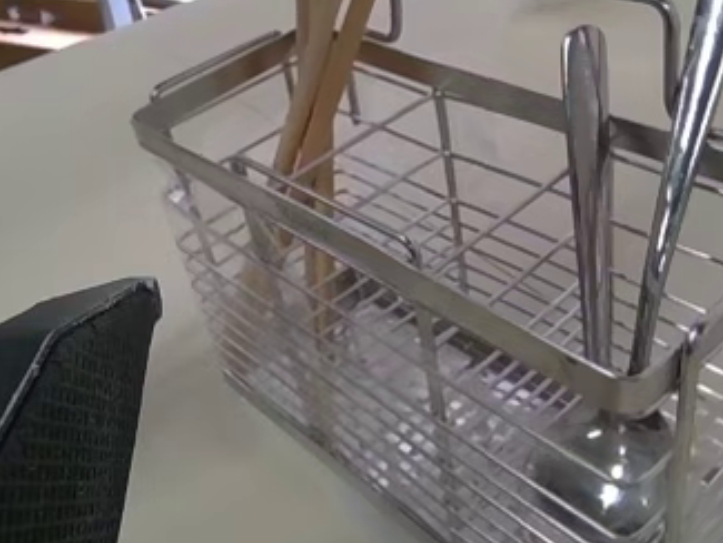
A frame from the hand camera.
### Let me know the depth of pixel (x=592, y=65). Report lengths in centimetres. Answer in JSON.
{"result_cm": 23.8}

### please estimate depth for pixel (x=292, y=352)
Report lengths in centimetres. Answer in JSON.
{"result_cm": 31.8}

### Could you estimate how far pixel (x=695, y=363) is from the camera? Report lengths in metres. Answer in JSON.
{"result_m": 0.180}

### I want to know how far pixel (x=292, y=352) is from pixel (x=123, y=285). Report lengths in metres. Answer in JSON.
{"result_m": 0.225}

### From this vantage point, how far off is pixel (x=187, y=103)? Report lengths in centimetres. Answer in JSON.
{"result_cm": 28.7}

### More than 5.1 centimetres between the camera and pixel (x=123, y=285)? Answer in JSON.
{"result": true}

